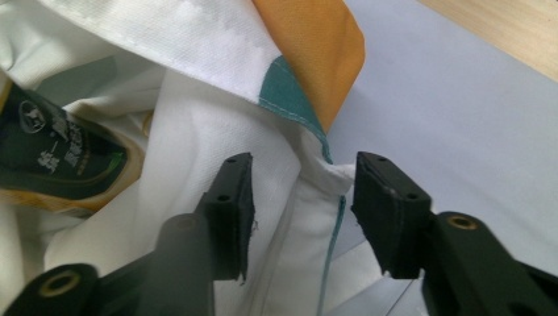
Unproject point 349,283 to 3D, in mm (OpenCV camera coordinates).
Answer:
(45, 79, 181)

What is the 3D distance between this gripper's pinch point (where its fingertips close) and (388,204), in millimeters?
41

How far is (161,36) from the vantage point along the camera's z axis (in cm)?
9.3

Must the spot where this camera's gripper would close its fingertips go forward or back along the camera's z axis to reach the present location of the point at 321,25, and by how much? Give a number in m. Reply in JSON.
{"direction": "forward", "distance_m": 0.020}

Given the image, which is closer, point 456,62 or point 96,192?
point 96,192

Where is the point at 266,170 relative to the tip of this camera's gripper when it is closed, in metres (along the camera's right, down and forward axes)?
(-0.014, -0.003, 0.003)

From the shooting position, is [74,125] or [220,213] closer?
[220,213]

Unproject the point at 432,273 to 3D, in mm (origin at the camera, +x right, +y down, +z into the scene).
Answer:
(37, 28, 68)

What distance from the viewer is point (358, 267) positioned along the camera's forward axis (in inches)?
7.20

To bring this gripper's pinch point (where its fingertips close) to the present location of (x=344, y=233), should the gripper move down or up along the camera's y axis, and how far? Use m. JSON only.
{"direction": "down", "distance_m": 0.041}

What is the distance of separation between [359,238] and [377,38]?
15.7 cm

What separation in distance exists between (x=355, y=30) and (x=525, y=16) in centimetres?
20.3

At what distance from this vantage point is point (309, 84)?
5.22 inches

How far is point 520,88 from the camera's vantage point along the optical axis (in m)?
0.212

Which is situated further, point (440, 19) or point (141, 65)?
point (440, 19)

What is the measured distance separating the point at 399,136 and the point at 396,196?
0.481ft

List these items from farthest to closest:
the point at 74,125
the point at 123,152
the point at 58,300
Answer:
the point at 123,152 > the point at 74,125 > the point at 58,300

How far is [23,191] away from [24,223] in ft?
0.247

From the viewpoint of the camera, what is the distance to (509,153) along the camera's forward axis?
0.200 m

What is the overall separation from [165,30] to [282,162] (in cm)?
6.7

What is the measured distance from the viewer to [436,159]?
0.201 metres

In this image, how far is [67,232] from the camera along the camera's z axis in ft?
0.559

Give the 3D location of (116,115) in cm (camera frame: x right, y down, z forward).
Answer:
(-11.1, -3.0, 19.6)

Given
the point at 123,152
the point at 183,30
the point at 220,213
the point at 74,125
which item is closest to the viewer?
the point at 220,213

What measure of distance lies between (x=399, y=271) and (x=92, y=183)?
0.509ft

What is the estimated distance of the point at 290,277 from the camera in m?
0.176

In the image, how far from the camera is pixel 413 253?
2.96 inches
